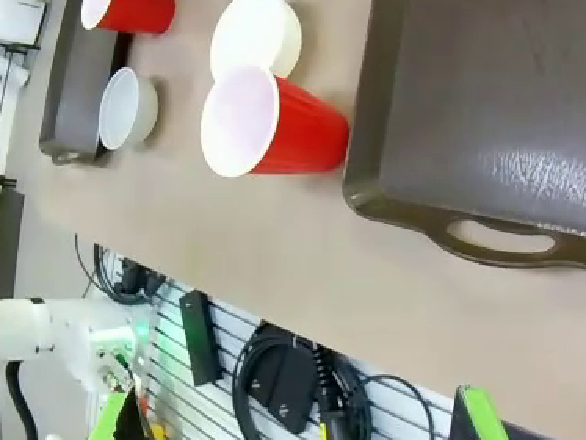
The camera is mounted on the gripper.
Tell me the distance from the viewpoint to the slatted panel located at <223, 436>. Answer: 83.7 centimetres
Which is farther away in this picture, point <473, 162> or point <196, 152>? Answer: Point <196, 152>
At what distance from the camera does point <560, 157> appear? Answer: 36.8 centimetres
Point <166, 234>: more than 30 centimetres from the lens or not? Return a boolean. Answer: True
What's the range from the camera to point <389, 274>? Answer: 46.9 centimetres
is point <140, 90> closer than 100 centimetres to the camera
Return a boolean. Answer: True
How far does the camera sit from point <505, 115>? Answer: 40.0 centimetres
